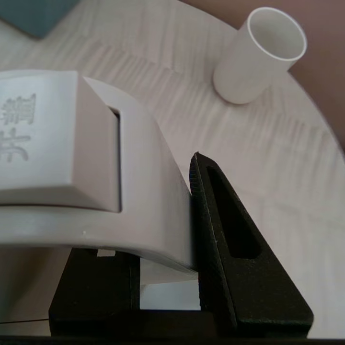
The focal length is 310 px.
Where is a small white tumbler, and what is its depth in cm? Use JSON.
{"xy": [260, 53], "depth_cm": 34.1}
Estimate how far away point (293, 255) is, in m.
0.366
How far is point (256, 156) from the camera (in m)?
0.404
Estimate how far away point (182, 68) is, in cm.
42.8
